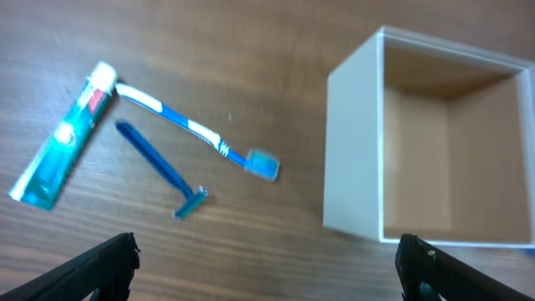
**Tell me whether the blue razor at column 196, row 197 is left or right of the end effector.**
Left

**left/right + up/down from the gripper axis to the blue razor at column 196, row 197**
Left 7 centimeters, down 9 centimeters

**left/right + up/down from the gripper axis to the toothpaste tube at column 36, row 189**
Left 21 centimeters, down 7 centimeters

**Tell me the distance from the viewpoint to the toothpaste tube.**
Approx. 24 centimeters

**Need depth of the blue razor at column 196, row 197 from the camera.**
Approx. 27 centimeters

